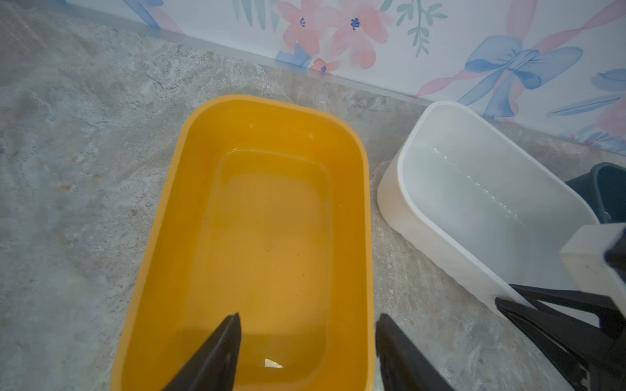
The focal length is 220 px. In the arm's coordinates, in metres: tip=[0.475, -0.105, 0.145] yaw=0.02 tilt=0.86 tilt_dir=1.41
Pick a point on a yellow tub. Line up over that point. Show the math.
Yellow tub: at (259, 243)
Spot straight below the gripper: (279, 308)
Error right in the image ~ -0.023 m
Error up in the image ~ 0.057 m
Image right, in the arm's axes = (cos(yaw), sin(yaw)) = (cos(0.02), sin(0.02)) = (1.000, 0.020)
Image up, in the arm's axes = (-sin(yaw), cos(yaw)) = (-0.020, 1.000)
Move = error right * image right + error up * image up = -0.023 * (1.000, 0.020) + 0.057 * (-0.020, 1.000) = (-0.024, 0.057) m
Target = tip + move = (0.475, -0.105) + (-0.024, 0.057) = (0.451, -0.048) m
Distance to move = sqrt((-0.024)**2 + 0.057**2) = 0.062 m
Lined up already (within 0.02 m)? 0.062 >= 0.02, so no
